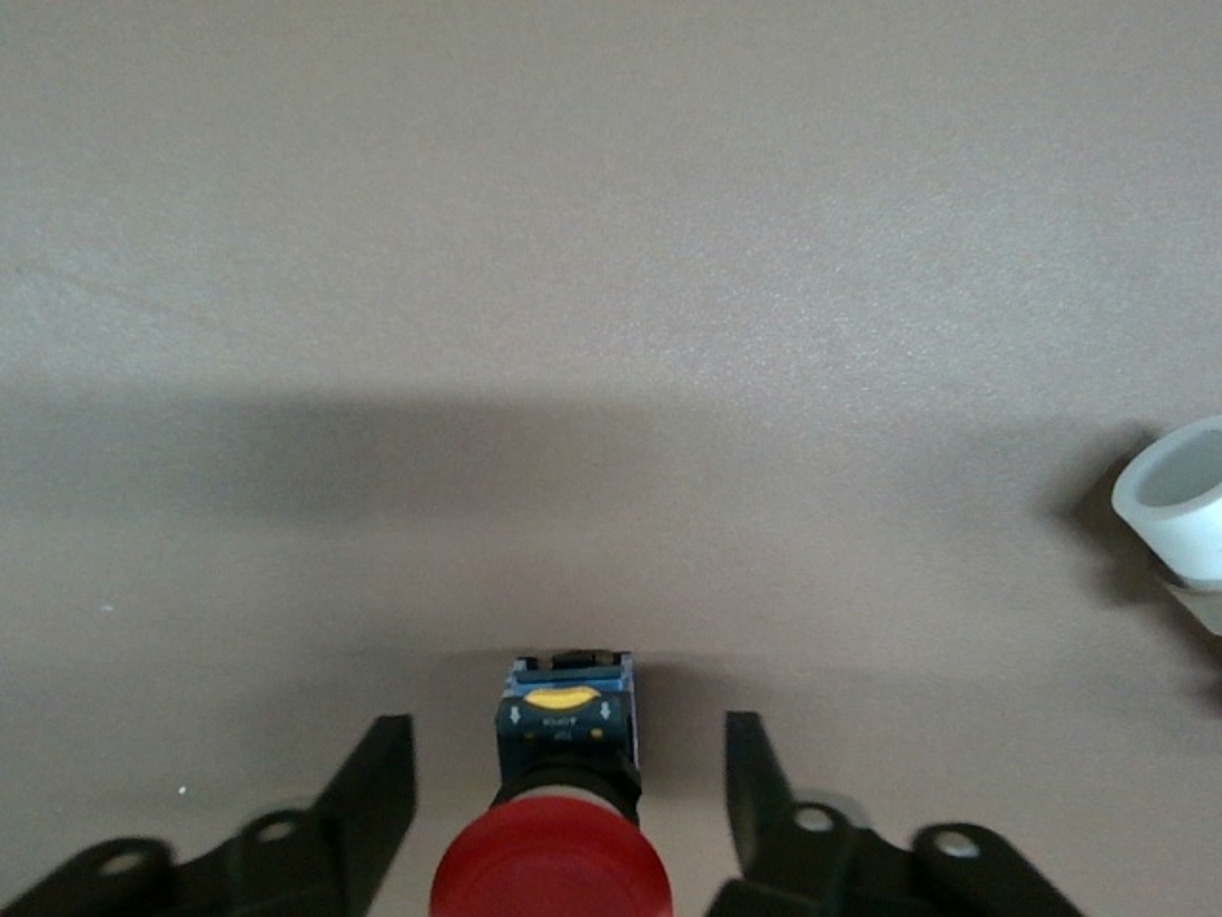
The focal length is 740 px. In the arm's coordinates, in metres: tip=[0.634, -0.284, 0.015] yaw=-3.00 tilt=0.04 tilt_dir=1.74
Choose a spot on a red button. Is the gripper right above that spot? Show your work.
Red button: at (554, 875)
Where the gripper would land: (570, 746)
Offset right in the image ≈ 0.001 m
Offset up in the image ≈ 0.007 m (as if seen from straight overhead; perspective puts the point's pixel below the landing spot)
Image right, in the arm's axes = (cos(yaw), sin(yaw)) = (cos(-3.00), sin(-3.00)) = (-0.990, -0.141)
Image up, in the arm's axes = (-sin(yaw), cos(yaw)) = (0.141, -0.990)
Move = offset right × image right + offset up × image up = 0.001 × (-0.990, -0.141) + 0.007 × (0.141, -0.990) = (0.000, -0.007) m
Target = tip + move = (0.634, -0.284) + (0.000, -0.007) = (0.634, -0.291) m
Distance to move = √(0.000² + (-0.007)²) = 0.007 m
Lined up (within 0.02 m)? 0.007 < 0.02, so yes
